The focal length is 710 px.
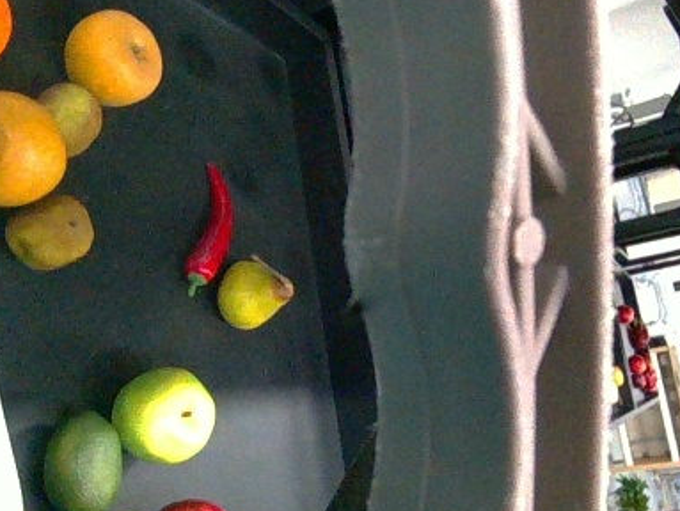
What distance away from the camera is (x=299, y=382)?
858mm

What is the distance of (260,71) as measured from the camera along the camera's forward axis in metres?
0.943

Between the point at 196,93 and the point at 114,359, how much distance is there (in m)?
0.339

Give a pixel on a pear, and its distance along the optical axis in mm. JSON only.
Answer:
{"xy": [253, 295], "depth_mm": 743}

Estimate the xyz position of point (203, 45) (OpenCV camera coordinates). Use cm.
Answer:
(-15.9, -24.4, 84.3)

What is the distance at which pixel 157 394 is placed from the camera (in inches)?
22.64

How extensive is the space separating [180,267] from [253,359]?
0.467 feet

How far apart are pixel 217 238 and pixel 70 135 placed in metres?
0.208

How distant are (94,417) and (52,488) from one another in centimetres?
6.0

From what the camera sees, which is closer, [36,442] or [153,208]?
[36,442]

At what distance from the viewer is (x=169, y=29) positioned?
2.603 feet

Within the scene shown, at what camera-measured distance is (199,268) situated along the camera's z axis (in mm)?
722

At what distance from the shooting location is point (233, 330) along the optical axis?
769 mm

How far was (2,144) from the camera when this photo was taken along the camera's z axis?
488 millimetres

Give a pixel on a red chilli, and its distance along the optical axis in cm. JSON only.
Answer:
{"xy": [219, 235], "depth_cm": 75.6}

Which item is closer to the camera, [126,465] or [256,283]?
[126,465]

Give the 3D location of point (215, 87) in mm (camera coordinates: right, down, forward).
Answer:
(-145, -196, 845)

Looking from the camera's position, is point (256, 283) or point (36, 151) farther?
point (256, 283)

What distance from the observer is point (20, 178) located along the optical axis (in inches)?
19.62
